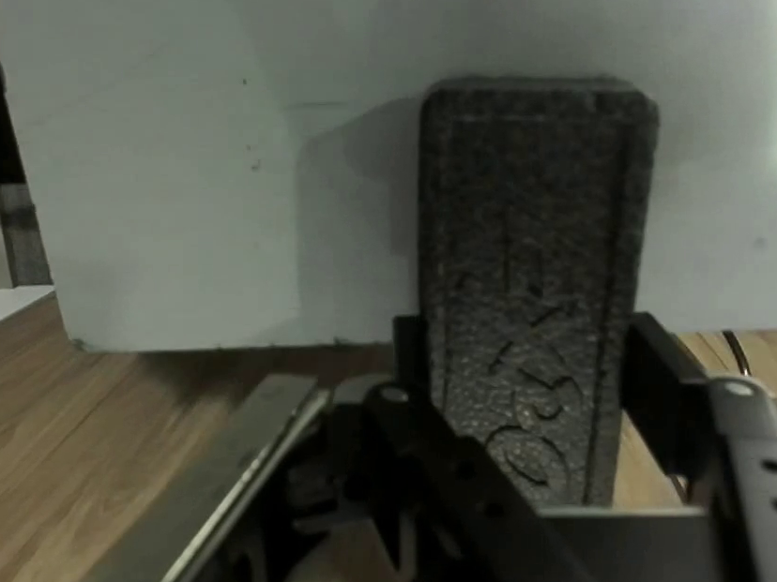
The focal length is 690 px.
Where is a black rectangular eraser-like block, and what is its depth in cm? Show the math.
Pixel: (535, 144)
Edges: (419, 290), (634, 293)
Span in the image = √((634 − 419)² + (293 − 290)²) = 215 px
Actual span ≈ 4.8 cm
Distance from the camera = focal length × actual span ÷ span in the image = 690 × 4.8 ÷ 215 = 15.4 cm
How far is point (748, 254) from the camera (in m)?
0.185
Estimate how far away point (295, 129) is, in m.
0.185
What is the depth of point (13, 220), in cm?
119.9
